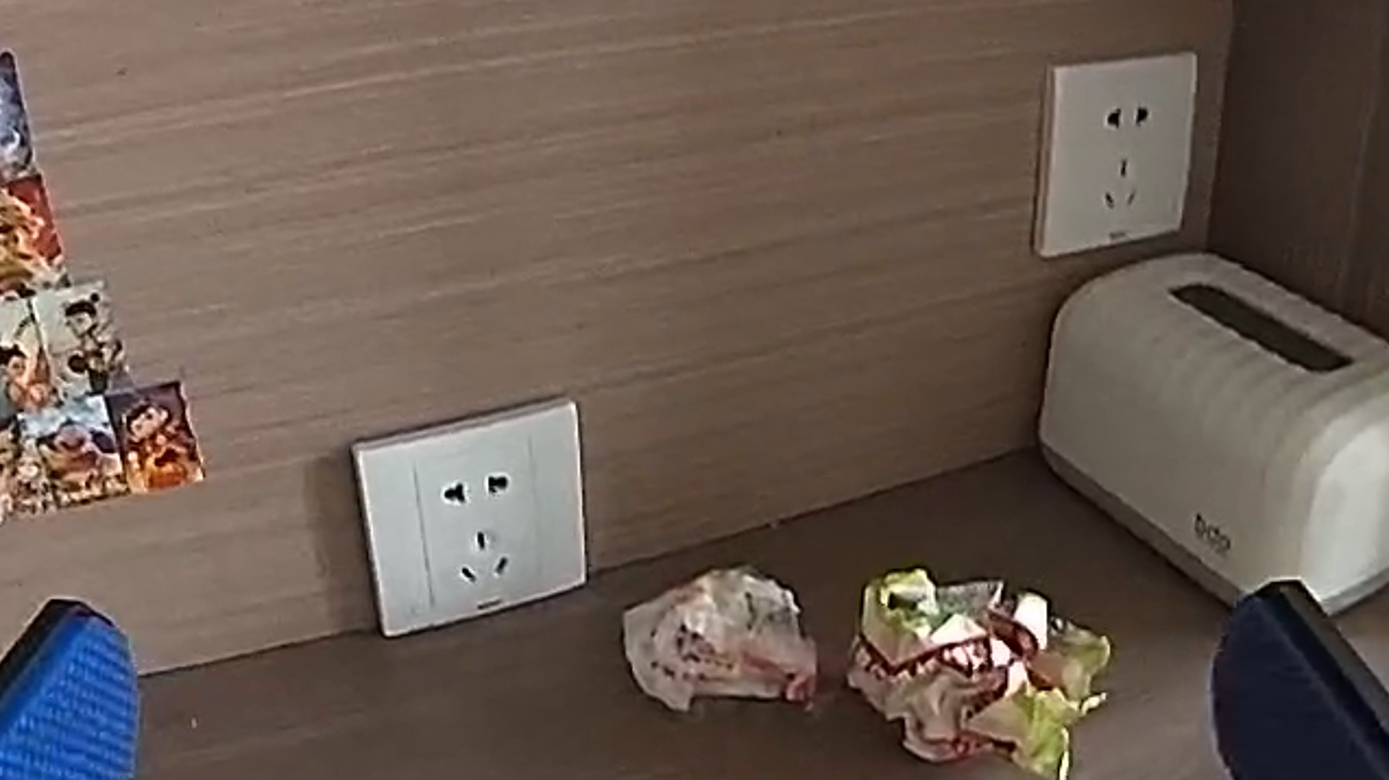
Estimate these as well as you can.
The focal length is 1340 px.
Would the white wall socket near column 465, row 510 go between two walls 5 centimetres apart? Reply YES or NO.
NO.
Judging from the image, how far is the white wall socket near column 465, row 510 from the cream ribbed plastic box near column 1241, row 423? Report lengths in cm.
29.7
Give the depth of the cream ribbed plastic box relative to the camera. Report lengths in cm.
47.7
How far is the white wall socket near column 465, row 510 from where the picture was taken? Report lengths in cm.
49.0
